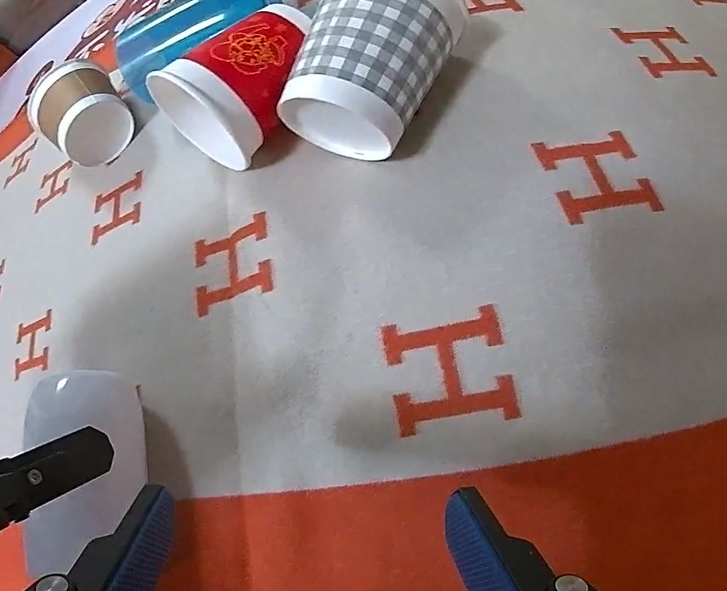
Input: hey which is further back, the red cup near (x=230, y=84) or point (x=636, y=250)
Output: The red cup near (x=230, y=84).
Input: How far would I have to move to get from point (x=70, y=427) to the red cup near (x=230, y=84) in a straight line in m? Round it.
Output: Around 0.18 m.
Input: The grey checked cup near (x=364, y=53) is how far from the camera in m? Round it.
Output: Around 0.18 m.
